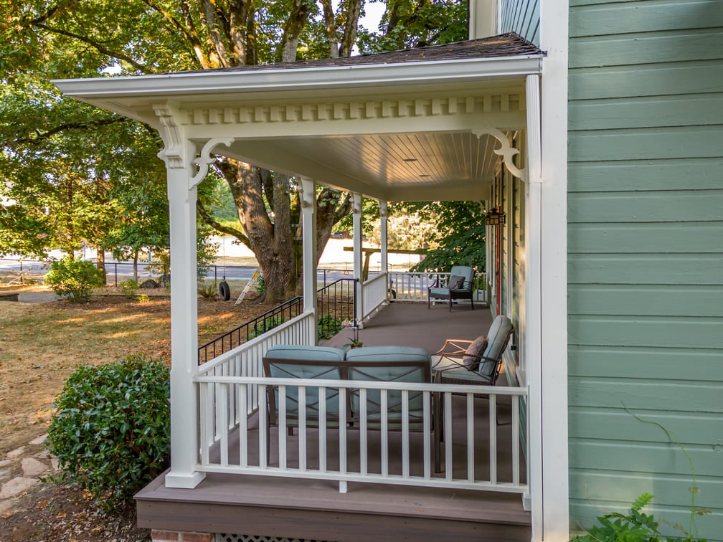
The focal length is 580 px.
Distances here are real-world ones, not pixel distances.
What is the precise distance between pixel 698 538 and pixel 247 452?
9.41 ft

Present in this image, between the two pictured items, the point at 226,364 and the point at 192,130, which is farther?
the point at 226,364

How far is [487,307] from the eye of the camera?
1193 centimetres

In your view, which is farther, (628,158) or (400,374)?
(400,374)

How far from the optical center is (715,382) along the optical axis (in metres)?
3.04

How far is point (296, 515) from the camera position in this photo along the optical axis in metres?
3.53

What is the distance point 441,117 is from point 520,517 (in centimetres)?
235

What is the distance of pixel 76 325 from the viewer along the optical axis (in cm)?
1291

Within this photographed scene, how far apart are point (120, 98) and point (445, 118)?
1.91 metres

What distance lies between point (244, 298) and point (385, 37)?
7806 millimetres

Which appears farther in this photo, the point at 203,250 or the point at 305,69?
the point at 203,250

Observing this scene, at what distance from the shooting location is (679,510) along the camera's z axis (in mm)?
3098

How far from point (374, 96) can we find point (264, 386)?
1.99 metres

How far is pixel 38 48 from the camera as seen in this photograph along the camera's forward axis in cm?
1149

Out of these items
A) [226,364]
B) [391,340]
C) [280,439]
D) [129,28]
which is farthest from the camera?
[129,28]

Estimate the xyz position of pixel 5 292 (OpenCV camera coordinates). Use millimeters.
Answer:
(-11173, 664, 18281)

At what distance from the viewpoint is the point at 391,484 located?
363 cm

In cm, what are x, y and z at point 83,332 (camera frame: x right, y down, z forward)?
(-582, 129, 1221)

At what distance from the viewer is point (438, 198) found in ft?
39.8

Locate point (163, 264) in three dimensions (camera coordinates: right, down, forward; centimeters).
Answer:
(-637, -22, 1878)

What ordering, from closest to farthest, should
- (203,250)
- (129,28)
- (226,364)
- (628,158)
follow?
(628,158) → (226,364) → (129,28) → (203,250)

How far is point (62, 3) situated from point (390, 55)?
998 cm

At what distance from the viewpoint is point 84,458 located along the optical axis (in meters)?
4.13
